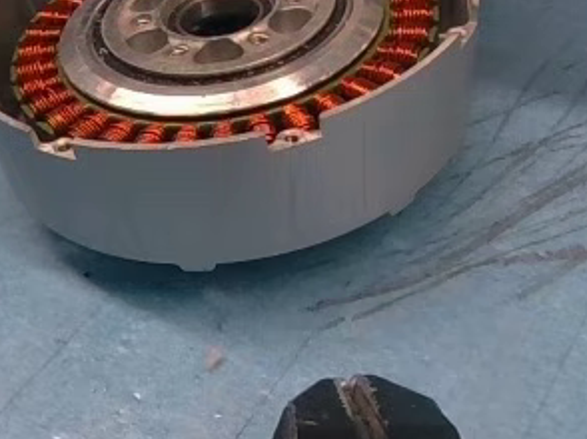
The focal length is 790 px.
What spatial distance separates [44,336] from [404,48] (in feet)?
0.269

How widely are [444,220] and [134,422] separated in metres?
0.068

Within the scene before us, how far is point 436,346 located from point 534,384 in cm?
1.6

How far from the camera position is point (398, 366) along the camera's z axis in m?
0.128

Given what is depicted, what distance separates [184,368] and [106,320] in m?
0.019

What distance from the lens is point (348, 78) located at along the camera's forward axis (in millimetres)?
139

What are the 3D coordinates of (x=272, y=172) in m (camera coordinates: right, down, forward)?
(-0.003, -0.007, 0.123)

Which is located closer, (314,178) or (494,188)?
(314,178)

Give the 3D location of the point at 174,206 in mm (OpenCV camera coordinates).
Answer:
(-19, -2, 125)

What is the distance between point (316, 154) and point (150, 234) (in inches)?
1.19

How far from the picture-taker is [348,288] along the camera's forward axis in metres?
0.141

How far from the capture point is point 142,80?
0.144 metres

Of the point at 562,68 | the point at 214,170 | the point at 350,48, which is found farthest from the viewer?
the point at 562,68

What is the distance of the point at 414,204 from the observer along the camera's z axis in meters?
0.154

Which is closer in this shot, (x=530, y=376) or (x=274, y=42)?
(x=530, y=376)

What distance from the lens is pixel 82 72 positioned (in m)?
0.147

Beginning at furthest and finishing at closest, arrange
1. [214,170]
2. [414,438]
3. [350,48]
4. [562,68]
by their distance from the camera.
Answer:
1. [562,68]
2. [350,48]
3. [214,170]
4. [414,438]

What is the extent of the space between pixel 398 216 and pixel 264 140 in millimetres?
43

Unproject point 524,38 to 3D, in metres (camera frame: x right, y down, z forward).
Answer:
(0.052, -0.041, 0.188)

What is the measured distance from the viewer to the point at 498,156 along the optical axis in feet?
0.527

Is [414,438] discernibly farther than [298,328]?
No

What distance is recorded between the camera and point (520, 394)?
0.122 metres

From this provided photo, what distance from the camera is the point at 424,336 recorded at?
0.432 feet
